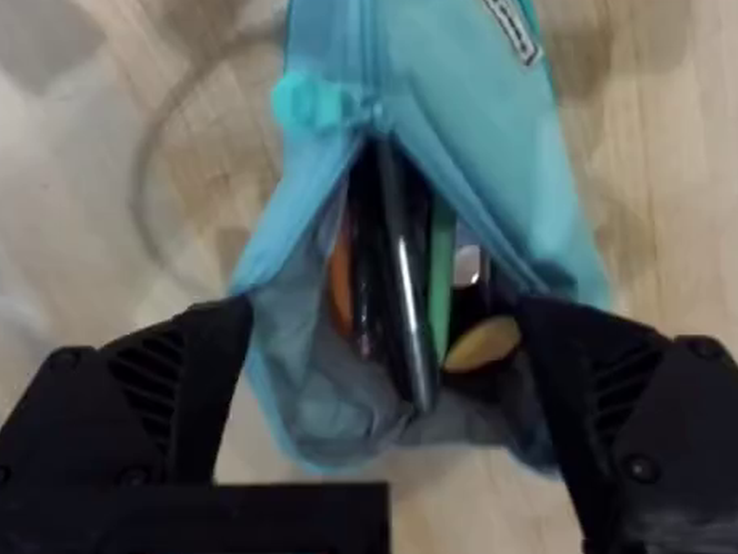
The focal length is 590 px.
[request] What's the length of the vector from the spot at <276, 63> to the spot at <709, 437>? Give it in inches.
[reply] 8.1 inches
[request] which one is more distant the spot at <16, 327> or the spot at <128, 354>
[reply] the spot at <16, 327>
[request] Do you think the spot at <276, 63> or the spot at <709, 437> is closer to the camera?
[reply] the spot at <709, 437>
